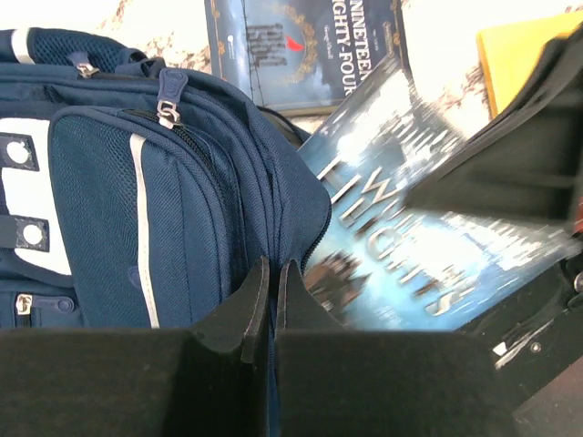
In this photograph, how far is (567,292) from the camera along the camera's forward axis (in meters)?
0.43

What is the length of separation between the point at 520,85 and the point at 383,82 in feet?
0.98

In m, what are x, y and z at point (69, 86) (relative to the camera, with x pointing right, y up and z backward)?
(-0.114, 0.070, -0.180)

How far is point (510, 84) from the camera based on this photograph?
404 millimetres

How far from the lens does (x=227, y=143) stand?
0.15 metres

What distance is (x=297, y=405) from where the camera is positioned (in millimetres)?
29

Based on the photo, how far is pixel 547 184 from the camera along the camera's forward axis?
185 millimetres

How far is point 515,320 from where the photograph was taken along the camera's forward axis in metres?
0.42

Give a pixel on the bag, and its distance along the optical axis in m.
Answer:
[137,182], 0.153 m

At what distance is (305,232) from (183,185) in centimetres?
5.4

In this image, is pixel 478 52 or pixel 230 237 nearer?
pixel 230 237

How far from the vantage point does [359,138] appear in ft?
0.69

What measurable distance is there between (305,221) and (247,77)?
0.859 ft

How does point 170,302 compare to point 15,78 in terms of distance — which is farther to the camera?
point 15,78

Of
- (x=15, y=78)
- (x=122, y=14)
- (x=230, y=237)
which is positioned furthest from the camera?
(x=122, y=14)

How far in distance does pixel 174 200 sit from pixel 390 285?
13.8cm

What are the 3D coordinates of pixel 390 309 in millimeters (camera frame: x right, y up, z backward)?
(59, -54, -221)

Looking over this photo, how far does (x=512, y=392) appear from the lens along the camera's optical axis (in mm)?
418
